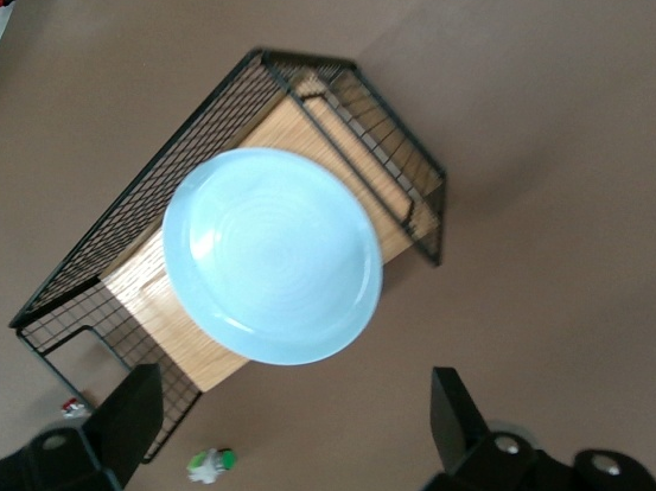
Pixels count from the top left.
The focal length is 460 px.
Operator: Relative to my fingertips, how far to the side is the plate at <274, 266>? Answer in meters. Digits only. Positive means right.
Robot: -0.029
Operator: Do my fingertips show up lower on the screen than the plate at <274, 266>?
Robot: yes
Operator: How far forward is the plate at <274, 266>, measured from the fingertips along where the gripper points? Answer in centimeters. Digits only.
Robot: 17.3
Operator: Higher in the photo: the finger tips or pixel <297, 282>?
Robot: pixel <297, 282>
